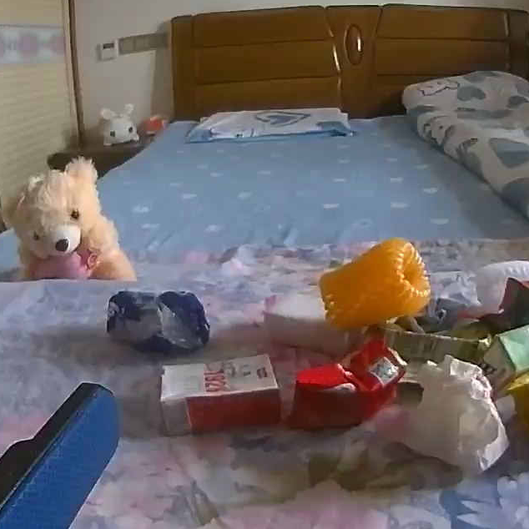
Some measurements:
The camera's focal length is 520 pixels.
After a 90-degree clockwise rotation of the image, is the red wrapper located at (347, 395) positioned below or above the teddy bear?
Below.
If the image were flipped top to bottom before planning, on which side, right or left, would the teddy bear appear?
Left.
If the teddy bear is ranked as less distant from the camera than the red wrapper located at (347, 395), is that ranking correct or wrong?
Wrong.
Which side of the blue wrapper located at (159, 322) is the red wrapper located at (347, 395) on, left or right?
Right.
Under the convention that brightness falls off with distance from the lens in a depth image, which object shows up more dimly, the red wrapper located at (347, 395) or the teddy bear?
The teddy bear.
